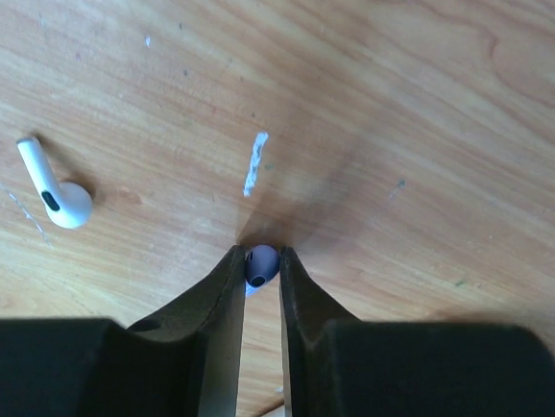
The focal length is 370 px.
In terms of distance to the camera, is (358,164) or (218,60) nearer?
(218,60)

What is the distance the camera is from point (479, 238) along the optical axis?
0.479 feet

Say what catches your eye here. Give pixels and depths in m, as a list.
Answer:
- table [407,95]: 0.108 m
- white earbud [57,196]: 0.119 m
- lavender earbud [261,264]: 0.142 m

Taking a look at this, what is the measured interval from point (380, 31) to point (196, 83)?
5.2 cm

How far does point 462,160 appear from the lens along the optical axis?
122 mm

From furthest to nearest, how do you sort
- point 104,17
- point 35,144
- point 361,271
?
point 361,271 → point 35,144 → point 104,17

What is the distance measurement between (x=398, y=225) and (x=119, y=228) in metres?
0.11

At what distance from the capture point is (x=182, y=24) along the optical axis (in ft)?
0.32

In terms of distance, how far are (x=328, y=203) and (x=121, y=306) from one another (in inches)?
4.52

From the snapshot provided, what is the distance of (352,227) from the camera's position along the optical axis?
0.14 meters

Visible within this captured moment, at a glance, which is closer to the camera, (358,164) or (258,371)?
(358,164)

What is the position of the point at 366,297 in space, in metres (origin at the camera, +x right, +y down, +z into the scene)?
(0.041, 0.041, 0.172)

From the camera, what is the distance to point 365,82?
0.346 feet

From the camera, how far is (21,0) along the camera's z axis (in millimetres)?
93

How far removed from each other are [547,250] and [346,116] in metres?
0.11

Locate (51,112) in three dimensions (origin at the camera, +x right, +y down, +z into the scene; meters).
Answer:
(-0.069, -0.029, 0.113)

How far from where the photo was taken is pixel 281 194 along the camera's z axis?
0.436 feet

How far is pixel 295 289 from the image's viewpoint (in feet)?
0.33
